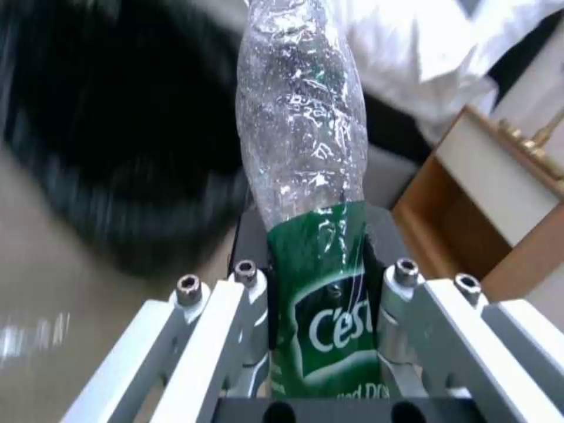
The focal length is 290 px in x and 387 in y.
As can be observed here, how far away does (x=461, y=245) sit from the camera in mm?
1190

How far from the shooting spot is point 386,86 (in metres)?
0.891

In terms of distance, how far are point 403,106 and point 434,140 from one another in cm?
24.0

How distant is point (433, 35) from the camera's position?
2.733 ft

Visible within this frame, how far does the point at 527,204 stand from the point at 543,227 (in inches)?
2.43

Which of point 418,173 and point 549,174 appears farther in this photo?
point 418,173

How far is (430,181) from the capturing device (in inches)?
45.25

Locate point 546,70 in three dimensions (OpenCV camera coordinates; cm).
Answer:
(101.6, -41.4, 110.1)

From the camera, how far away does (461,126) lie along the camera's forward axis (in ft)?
3.300

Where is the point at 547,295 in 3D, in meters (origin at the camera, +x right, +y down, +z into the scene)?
(0.939, 0.217, 1.015)

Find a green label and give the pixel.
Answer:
[321,305]

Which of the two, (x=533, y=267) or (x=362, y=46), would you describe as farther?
(x=533, y=267)

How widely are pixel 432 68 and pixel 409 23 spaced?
12.0 cm

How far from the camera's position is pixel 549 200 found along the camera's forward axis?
0.783m

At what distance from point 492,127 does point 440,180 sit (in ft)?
0.879

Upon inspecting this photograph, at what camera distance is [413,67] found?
0.858 m

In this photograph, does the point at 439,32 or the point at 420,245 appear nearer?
the point at 439,32

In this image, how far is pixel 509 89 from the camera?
119.3 cm
